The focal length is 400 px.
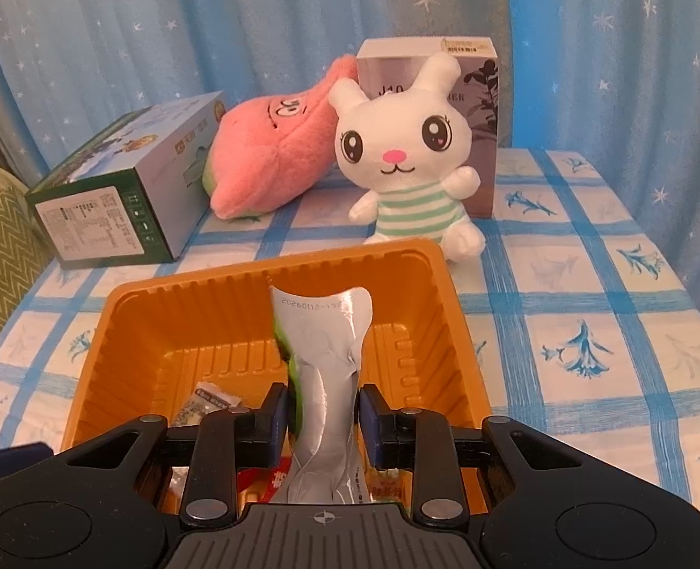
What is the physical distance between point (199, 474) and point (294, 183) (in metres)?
0.402

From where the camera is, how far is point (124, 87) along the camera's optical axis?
2.305 ft

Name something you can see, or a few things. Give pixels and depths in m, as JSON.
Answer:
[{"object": "silver-and-green foil snack pouch", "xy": [325, 356], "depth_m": 0.134}]

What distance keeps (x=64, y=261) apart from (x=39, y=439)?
270 millimetres

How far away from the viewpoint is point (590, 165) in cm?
50.4

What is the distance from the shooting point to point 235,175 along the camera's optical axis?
395mm

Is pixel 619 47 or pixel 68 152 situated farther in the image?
pixel 68 152

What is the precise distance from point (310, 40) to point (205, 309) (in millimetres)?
501

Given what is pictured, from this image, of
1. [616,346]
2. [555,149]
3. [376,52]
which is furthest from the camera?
[555,149]

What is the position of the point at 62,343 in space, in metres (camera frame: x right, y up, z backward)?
(-0.315, -0.063, -0.356)

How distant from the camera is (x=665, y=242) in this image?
21.16 inches

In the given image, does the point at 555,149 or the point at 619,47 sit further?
the point at 555,149

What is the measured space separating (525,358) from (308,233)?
0.266 m

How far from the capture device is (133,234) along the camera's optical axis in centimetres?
40.7

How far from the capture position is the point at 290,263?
293 mm

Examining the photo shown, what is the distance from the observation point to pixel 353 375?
0.132 metres

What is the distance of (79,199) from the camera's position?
0.379m

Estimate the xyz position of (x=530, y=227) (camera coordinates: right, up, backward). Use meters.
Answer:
(0.196, 0.063, -0.403)
